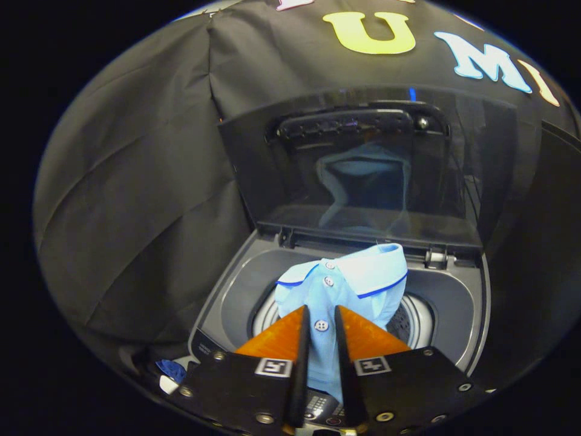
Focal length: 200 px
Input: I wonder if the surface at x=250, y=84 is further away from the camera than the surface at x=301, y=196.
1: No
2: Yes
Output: 2: Yes
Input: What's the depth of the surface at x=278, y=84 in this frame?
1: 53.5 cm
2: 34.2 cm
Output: 1: 53.5 cm
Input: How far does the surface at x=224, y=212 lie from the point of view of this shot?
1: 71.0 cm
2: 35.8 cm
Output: 1: 71.0 cm
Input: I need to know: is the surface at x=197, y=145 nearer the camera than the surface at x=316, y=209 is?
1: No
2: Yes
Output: 1: No
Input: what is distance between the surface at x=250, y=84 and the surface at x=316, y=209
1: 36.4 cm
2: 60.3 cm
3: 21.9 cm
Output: 2: 60.3 cm
